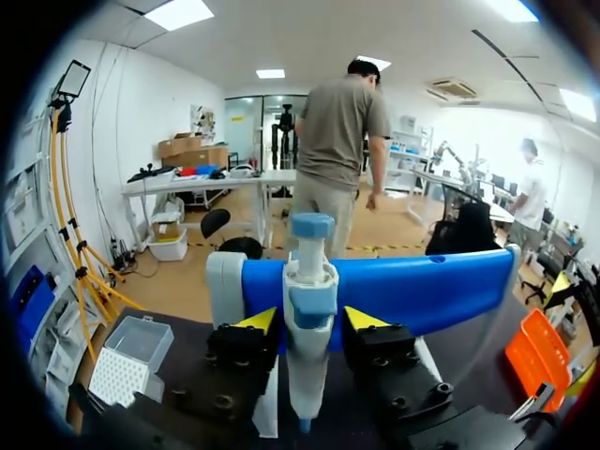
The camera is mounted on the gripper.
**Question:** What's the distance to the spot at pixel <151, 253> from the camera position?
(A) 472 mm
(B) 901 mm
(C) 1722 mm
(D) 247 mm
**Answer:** (C) 1722 mm

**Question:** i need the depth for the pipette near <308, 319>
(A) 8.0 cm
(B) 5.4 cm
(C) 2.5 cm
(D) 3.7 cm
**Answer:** (A) 8.0 cm

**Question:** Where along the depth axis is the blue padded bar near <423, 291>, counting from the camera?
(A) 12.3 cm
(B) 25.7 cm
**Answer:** (A) 12.3 cm

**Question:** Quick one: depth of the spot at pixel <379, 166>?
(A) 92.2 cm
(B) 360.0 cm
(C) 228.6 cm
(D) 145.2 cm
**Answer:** (A) 92.2 cm

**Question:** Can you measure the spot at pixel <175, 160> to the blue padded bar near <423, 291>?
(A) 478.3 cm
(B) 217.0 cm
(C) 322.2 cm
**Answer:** (C) 322.2 cm

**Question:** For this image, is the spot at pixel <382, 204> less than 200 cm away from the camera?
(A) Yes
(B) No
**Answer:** (B) No

